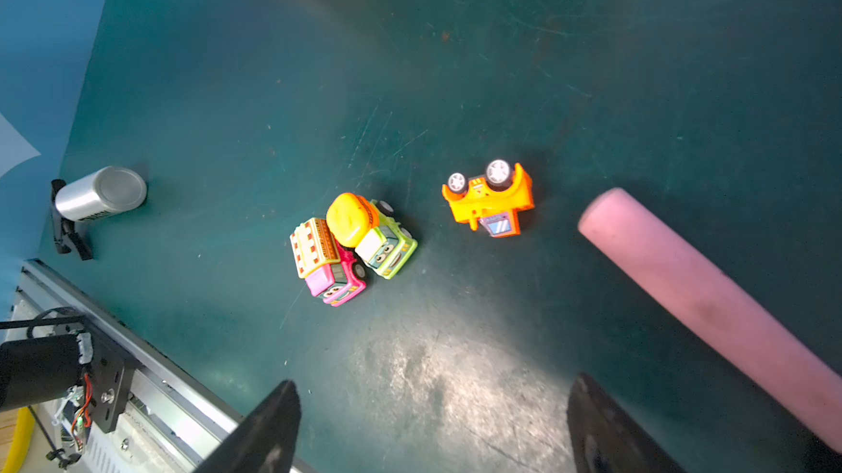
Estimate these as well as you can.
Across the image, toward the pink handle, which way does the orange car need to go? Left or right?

right

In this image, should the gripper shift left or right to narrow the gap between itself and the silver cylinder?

left

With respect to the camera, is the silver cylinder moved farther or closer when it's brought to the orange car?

closer

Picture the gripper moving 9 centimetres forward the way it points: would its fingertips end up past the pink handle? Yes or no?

yes

